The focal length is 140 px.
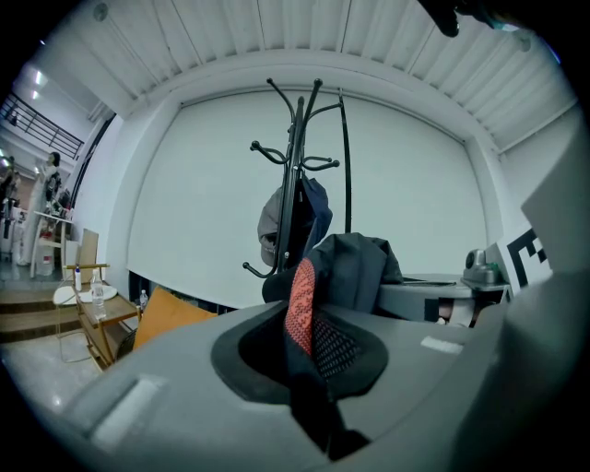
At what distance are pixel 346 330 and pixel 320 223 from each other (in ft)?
0.942

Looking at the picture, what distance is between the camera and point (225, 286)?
0.714 meters

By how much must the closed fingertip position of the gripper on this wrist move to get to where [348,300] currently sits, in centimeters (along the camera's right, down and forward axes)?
(3.7, 0.3, -0.3)

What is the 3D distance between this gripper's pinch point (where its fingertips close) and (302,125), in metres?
0.528

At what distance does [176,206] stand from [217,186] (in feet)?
1.138

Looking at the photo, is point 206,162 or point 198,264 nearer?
point 198,264

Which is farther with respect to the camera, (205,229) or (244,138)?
(244,138)

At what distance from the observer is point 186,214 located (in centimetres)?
78.3

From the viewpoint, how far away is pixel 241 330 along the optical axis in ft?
0.202

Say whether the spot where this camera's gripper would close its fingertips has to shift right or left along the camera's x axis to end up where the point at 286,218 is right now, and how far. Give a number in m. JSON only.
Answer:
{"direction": "left", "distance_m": 0.031}

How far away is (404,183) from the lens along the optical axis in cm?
79.4

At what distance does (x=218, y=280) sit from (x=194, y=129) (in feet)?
4.260

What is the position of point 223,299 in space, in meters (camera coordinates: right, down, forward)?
(-0.409, 0.375, 0.702)

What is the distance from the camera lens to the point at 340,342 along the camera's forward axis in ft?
0.203

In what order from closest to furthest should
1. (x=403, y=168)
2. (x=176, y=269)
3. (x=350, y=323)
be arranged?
(x=350, y=323), (x=176, y=269), (x=403, y=168)

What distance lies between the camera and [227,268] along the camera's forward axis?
0.729m

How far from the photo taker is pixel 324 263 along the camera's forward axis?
10.4cm

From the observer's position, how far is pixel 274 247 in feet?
1.328

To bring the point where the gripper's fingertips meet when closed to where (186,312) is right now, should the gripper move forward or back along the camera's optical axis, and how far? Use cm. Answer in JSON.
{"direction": "forward", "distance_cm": 38.1}

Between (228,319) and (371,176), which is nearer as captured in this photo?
(228,319)

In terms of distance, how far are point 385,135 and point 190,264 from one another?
1.705 meters

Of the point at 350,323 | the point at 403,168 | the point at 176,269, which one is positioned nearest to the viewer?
the point at 350,323

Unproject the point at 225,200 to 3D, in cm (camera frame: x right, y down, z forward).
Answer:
(-42.8, -20.5, 79.1)

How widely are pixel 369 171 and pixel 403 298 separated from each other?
939 millimetres

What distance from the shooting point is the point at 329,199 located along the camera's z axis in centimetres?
78.2

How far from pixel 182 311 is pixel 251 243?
486mm

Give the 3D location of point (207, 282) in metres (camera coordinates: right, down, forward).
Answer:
(-0.513, 0.288, 0.717)
